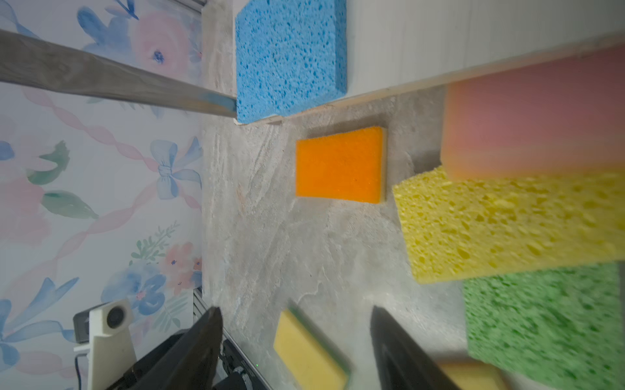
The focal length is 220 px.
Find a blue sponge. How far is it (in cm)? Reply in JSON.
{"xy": [291, 44], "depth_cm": 19.9}
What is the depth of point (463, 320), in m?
0.183
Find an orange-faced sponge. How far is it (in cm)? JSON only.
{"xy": [339, 161], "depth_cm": 24.0}
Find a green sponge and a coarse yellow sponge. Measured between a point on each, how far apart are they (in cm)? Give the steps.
Green sponge: at (545, 318), depth ≈ 13.8 cm
Coarse yellow sponge: at (480, 228), depth ≈ 13.9 cm
Difference across the image ≈ 6.6 cm
Depth difference = 13.9 - 13.8 = 0.1 cm
Total distance = sqrt(difference across the image^2 + depth difference^2) = sqrt(6.6^2 + 0.1^2) = 6.6 cm
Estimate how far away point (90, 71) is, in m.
0.192
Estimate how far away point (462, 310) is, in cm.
18.3
